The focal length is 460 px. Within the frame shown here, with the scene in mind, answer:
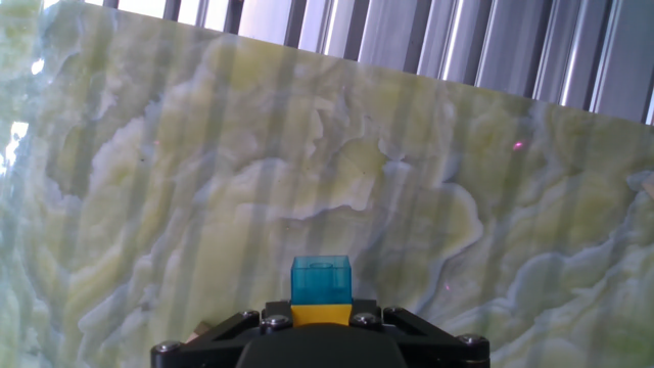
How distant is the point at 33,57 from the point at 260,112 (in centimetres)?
15.1

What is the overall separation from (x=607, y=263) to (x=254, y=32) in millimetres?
278

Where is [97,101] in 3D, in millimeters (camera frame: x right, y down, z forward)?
(-152, -51, 303)

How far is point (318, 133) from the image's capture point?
0.997ft

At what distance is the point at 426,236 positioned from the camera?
0.307 meters

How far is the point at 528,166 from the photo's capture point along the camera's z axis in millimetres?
304

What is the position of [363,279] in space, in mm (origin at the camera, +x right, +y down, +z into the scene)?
(22, 67, 308)

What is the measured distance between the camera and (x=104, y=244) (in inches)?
12.08

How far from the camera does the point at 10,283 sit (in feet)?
1.010

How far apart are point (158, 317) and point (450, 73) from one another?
0.252 meters

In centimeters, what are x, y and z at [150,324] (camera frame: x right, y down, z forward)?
(-12.0, 9.6, 30.9)

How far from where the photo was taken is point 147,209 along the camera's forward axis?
1.003 ft

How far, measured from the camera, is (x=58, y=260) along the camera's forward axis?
307 mm

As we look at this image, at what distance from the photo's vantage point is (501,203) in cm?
30.5

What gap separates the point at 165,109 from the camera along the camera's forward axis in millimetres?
303

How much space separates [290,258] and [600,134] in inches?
8.63

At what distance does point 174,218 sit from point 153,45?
113mm

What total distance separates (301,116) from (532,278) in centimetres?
18.7
